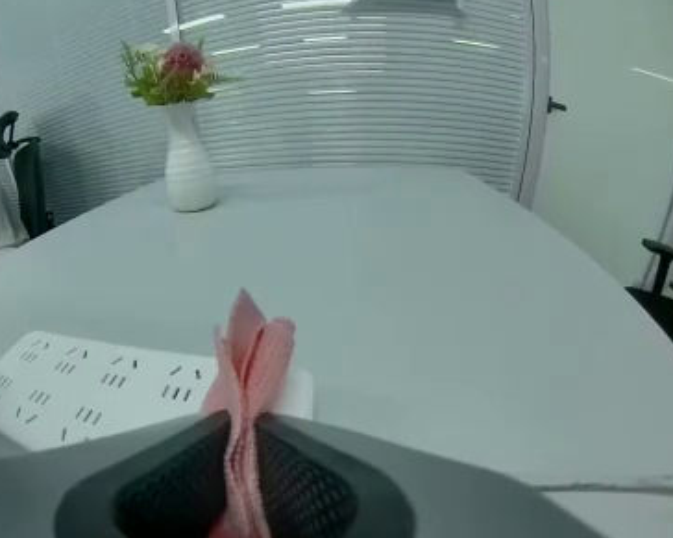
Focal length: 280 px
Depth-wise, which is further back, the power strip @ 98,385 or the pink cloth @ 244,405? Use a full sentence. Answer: When the power strip @ 98,385 and the pink cloth @ 244,405 are compared by camera distance, the farther is the power strip.
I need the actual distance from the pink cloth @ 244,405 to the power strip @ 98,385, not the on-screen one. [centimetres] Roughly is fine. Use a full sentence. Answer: The pink cloth @ 244,405 and the power strip @ 98,385 sit about 10cm from each other.
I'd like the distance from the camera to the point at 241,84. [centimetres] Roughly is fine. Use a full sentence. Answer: In this image, the depth of the point at 241,84 is roughly 75cm.
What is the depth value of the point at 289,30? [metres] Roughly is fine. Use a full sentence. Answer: From where the picture was taken, the point at 289,30 is about 0.69m away.
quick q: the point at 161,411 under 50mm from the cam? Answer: no
